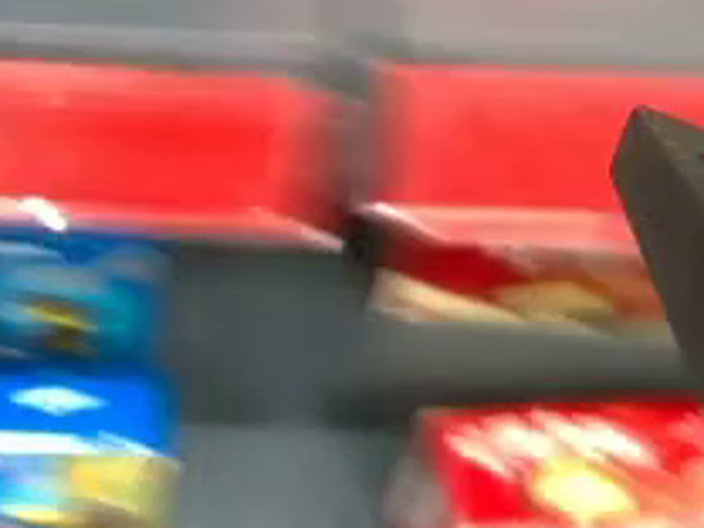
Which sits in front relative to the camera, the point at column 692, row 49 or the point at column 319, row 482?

In the comparison between the point at column 692, row 49 and the point at column 319, row 482, the closer to the camera is the point at column 692, row 49.

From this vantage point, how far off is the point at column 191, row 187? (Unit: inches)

From the lens, the point at column 191, row 187 is about 11.7 inches away.

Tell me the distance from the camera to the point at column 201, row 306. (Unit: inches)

From where the picture was taken, the point at column 201, row 306 is about 27.5 inches away.

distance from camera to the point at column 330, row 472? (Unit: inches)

The camera depth at the point at column 330, row 472 is 25.9 inches.

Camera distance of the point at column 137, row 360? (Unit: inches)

Judging by eye, the point at column 137, row 360 is 24.3 inches from the camera.

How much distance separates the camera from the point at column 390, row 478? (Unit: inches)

The distance between the lens and the point at column 390, row 478 is 26.0 inches.

